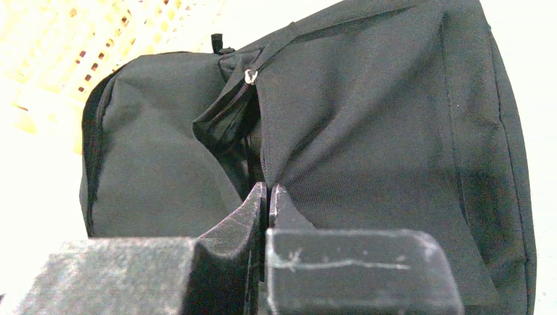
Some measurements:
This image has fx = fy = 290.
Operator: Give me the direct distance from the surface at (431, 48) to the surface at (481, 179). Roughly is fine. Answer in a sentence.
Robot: The distance from the surface at (431, 48) to the surface at (481, 179) is 107 millimeters.
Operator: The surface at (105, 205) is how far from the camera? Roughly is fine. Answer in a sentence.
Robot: The distance from the camera to the surface at (105, 205) comes out to 314 millimeters.
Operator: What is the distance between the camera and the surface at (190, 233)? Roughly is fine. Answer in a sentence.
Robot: The distance from the camera to the surface at (190, 233) comes out to 274 millimeters.
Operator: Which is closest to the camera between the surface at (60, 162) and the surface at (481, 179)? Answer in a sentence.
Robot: Looking at the surface at (60, 162) and the surface at (481, 179), the camera sits closer to the surface at (481, 179).
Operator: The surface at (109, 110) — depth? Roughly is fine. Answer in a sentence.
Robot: The surface at (109, 110) has a depth from the camera of 310 millimeters.
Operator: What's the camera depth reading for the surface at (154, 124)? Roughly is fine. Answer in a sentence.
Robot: From where the picture was taken, the surface at (154, 124) is about 309 millimeters away.
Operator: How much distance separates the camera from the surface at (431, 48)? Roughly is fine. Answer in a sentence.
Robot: The depth of the surface at (431, 48) is 223 millimeters.
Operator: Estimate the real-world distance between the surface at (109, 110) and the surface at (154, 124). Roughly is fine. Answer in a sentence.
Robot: The segment joining the surface at (109, 110) and the surface at (154, 124) has a length of 52 millimeters.
